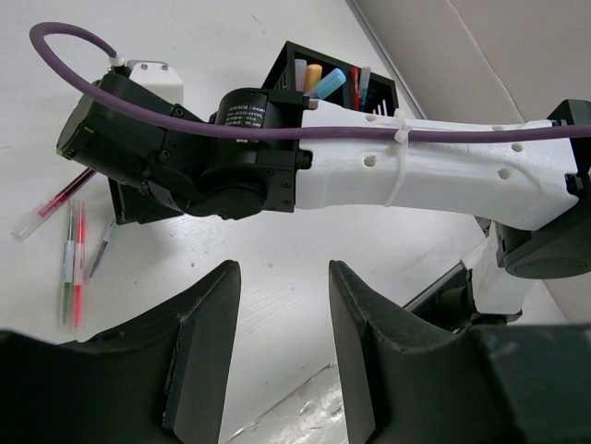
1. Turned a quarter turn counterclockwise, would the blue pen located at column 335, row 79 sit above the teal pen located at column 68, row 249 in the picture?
yes
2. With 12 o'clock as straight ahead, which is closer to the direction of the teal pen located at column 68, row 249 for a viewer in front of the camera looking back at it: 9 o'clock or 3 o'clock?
3 o'clock
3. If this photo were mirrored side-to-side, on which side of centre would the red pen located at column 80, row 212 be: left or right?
right
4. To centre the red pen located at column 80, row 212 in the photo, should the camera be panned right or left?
left
